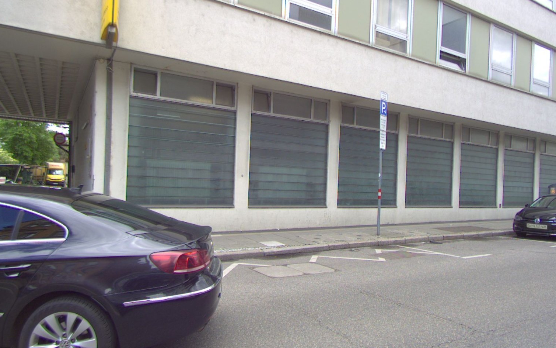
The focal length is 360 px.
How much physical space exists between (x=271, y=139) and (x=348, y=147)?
307 cm

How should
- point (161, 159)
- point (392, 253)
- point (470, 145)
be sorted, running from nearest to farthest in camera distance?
point (392, 253)
point (161, 159)
point (470, 145)

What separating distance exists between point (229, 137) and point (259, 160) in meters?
1.15

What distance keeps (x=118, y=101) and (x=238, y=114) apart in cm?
326

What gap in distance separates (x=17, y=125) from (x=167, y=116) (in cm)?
3749

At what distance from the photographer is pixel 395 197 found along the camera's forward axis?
548 inches

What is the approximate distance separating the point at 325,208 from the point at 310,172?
4.17ft

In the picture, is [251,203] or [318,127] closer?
[251,203]

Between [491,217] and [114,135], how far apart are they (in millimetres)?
15544

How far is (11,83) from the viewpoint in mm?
11174

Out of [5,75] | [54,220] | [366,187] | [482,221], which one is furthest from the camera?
[482,221]

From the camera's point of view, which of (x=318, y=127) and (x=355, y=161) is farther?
(x=355, y=161)

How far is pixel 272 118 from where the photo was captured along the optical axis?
11.0 meters

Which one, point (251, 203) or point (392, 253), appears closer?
point (392, 253)

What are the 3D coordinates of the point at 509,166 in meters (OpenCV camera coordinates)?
(11.21, -0.33, 18.46)

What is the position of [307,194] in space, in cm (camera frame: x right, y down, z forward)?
(94, 65, 1185)

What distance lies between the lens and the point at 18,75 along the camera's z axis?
33.9 feet

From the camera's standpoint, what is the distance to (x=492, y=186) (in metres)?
17.6

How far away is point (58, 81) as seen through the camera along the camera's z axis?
11.0 metres

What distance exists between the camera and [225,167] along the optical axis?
33.5 ft

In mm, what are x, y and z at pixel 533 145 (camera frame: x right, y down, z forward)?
(13038, -1384, 19519)

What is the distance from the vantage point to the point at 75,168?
13.1 metres

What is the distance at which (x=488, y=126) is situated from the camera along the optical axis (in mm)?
17249
